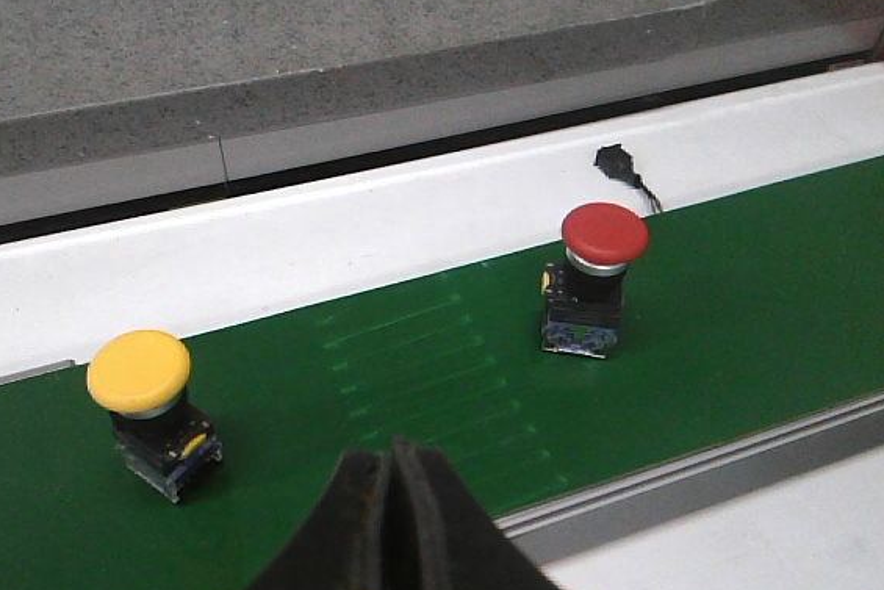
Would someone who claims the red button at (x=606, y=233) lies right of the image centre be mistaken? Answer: no
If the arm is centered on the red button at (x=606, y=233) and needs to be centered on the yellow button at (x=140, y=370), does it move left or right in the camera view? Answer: left
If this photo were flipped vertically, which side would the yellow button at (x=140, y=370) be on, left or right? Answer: left
